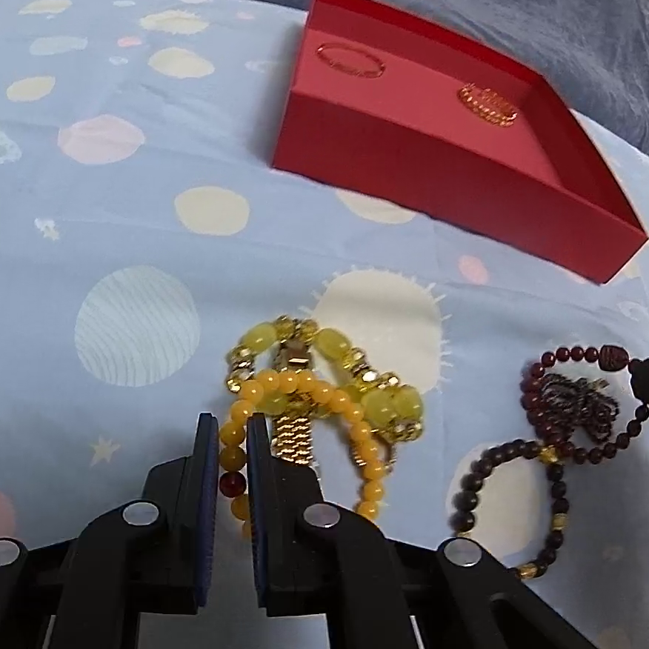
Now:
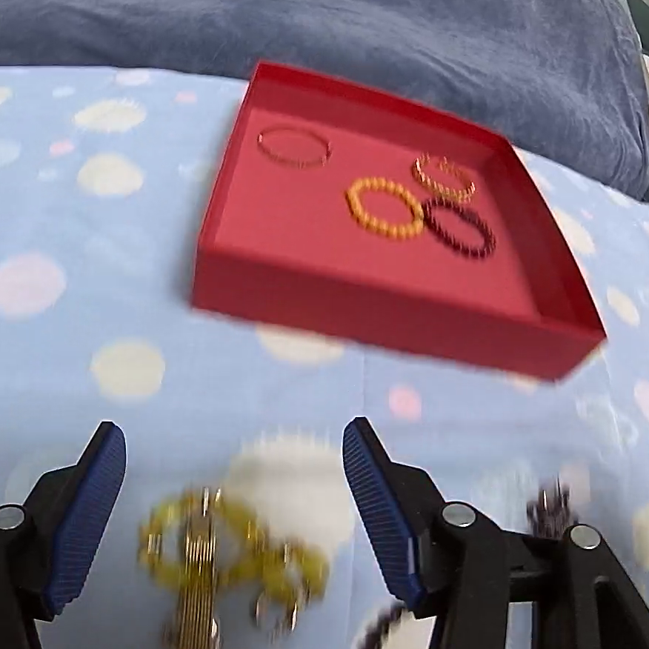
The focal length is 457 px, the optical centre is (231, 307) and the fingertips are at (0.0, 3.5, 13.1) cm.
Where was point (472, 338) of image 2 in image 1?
[531, 217]
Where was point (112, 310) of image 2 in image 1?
[193, 162]
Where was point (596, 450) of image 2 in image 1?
[642, 344]
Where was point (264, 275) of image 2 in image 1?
[350, 127]
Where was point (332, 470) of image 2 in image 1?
[417, 313]
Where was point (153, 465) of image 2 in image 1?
[242, 293]
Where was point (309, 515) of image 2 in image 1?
[400, 354]
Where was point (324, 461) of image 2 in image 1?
[409, 304]
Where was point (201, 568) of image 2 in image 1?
[297, 394]
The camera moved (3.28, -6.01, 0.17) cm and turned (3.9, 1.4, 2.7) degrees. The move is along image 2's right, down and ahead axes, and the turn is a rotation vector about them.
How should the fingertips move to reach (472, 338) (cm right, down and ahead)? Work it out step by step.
In image 1: (531, 217)
Lens distortion: too large to triangulate
Depth by eye ~ 21.6 cm
Right of the camera ~ 12.7 cm
Down from the camera ~ 1.6 cm
From the fingertips = (right, down, depth) - fingertips = (12.7, 1.6, 21.6) - (0.0, 3.5, 13.1) = (12.7, -1.9, 8.5) cm
Between the fingers? no
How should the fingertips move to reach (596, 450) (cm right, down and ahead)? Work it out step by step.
In image 1: (642, 344)
Lens distortion: too large to triangulate
Depth by eye ~ 20.8 cm
Right of the camera ~ 22.9 cm
Down from the camera ~ 8.9 cm
From the fingertips = (right, down, depth) - fingertips = (22.9, 8.9, 20.8) - (0.0, 3.5, 13.1) = (22.9, 5.4, 7.7) cm
Between the fingers? no
